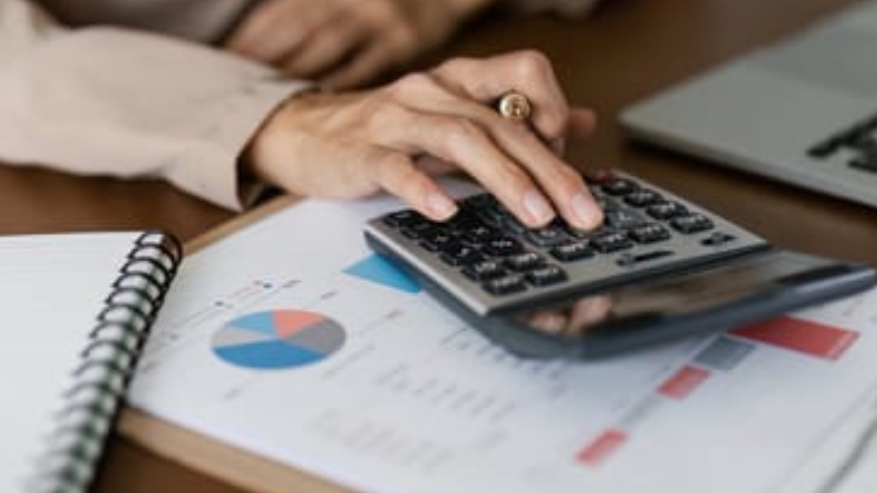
Give me the range from the camera to the calculator. (Unit: centimetres) Use a full sentence.
=> The calculator lies at roughly 90.2 centimetres from the camera.
From the image, estimate how long the calculator really is. (Unit: centimetres) Use a full sentence.
=> The length of the calculator is about 19.0 centimetres.
